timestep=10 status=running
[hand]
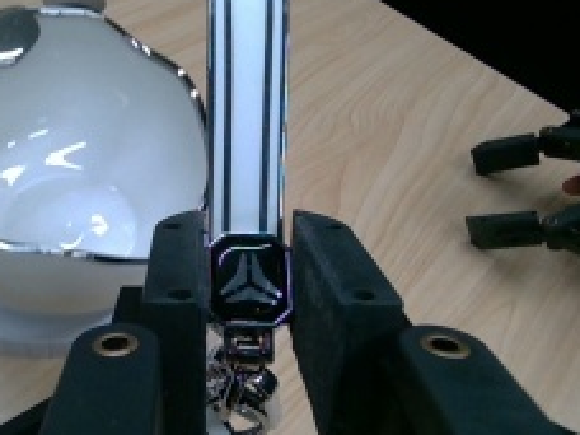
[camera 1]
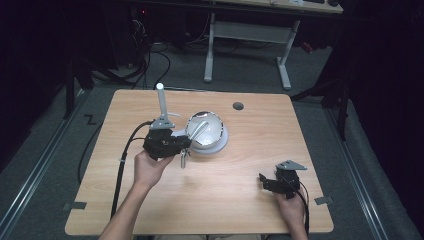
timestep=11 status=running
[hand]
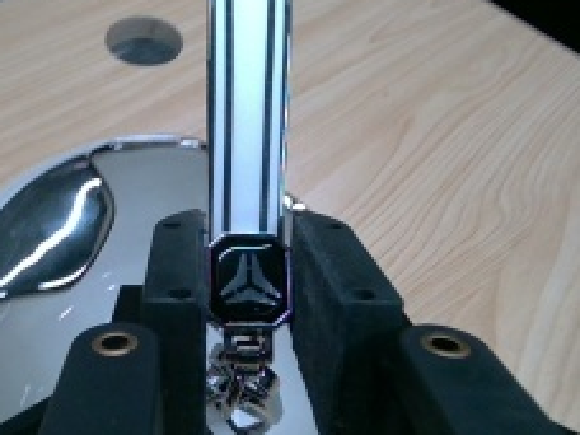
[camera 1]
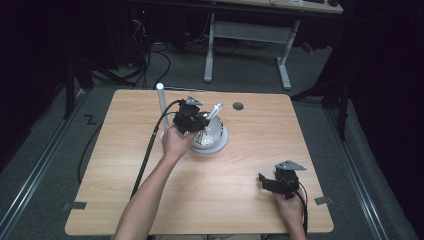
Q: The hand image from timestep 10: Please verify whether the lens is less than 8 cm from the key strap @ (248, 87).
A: No.
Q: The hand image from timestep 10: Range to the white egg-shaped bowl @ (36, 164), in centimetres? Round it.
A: 26
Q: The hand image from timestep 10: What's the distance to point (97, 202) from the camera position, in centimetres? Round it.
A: 28
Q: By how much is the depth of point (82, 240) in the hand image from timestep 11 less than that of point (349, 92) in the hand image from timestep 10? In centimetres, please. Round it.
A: 32
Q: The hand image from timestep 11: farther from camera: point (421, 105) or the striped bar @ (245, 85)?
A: point (421, 105)
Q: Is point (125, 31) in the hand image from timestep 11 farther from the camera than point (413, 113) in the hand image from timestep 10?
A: No.
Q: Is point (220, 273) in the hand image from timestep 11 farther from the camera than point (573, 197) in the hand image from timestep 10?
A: No.
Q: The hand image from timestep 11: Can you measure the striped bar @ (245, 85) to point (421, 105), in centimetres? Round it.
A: 30
